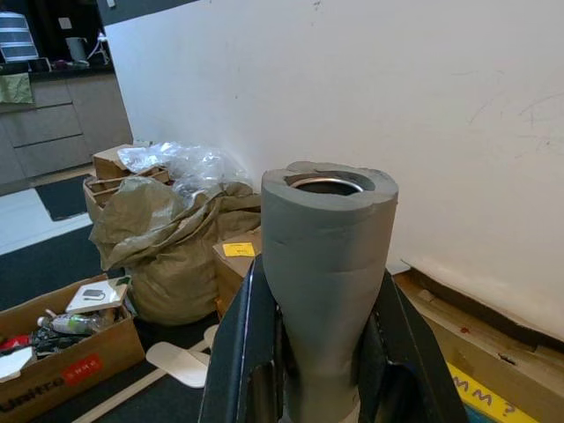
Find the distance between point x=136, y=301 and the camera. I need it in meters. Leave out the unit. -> 1.175
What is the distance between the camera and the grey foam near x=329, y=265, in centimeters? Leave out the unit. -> 6.3
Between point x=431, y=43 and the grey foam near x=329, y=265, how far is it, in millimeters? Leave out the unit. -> 788
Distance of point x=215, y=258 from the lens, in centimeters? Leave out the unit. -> 110.8
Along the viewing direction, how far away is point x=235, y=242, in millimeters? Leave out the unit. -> 1135
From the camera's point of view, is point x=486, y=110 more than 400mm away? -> yes
